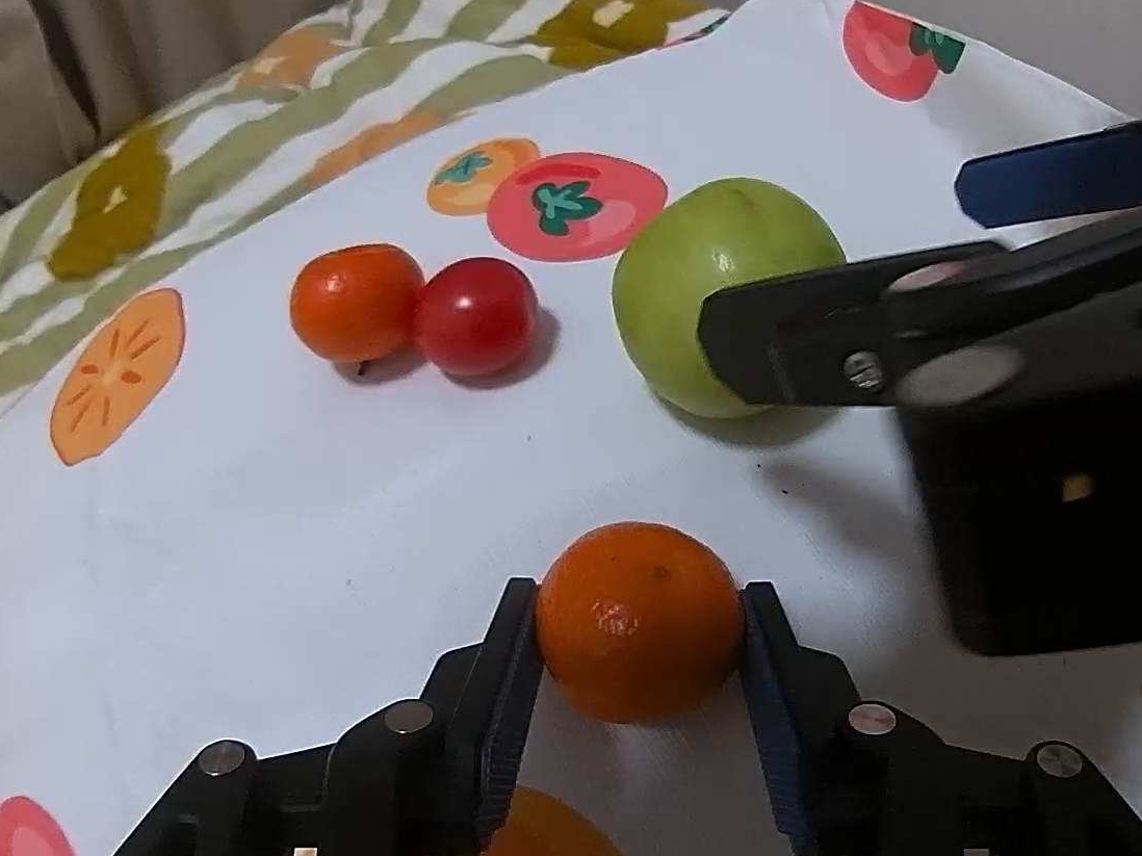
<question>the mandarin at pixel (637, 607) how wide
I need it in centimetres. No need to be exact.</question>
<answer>Roughly 3 cm.</answer>
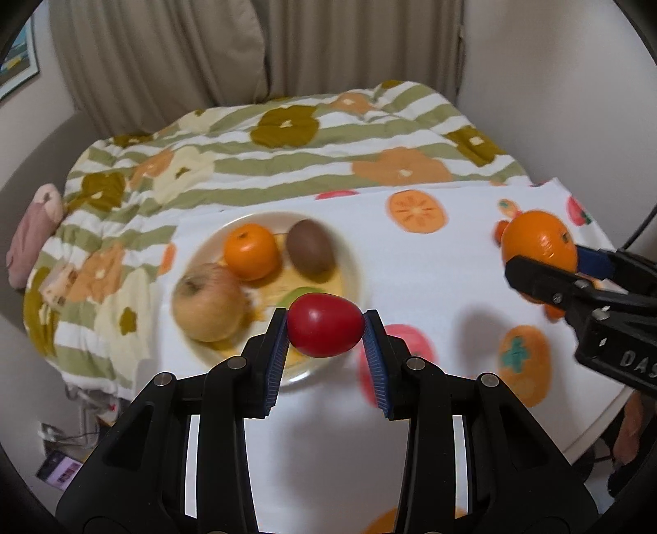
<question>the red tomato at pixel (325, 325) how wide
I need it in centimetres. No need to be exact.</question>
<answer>Roughly 3 cm.</answer>
